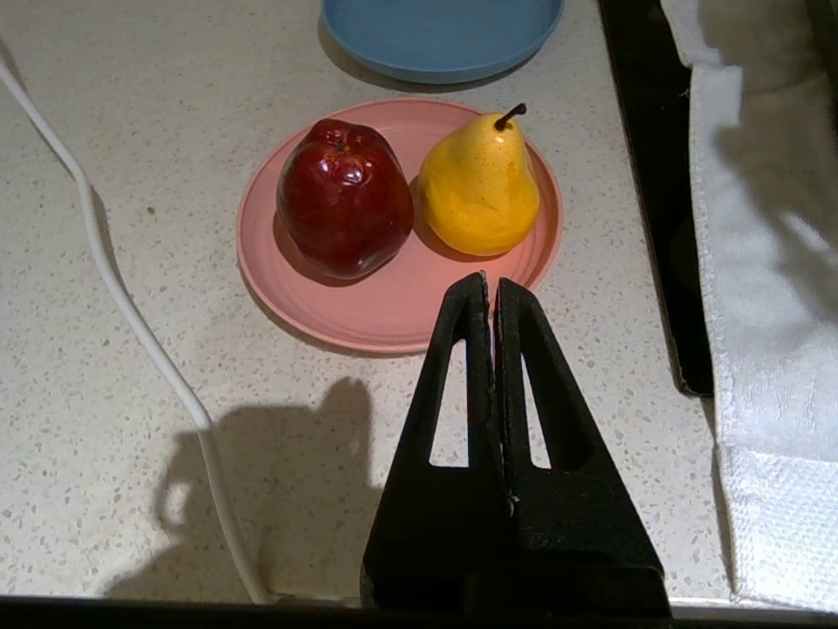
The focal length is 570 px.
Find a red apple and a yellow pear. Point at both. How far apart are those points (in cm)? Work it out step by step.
Red apple: pixel (343, 195), depth ≈ 28.2 cm
Yellow pear: pixel (479, 189), depth ≈ 31.5 cm
Difference in the image plane ≈ 7.1 cm
Depth difference = 31.5 - 28.2 = 3.3 cm
Total distance = sqrt(difference in the image plane^2 + depth difference^2) = sqrt(7.1^2 + 3.3^2) = 7.8 cm
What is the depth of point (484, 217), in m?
0.320
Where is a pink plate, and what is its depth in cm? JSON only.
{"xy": [370, 315], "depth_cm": 33.1}
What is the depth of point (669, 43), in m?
0.434
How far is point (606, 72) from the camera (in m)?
0.427
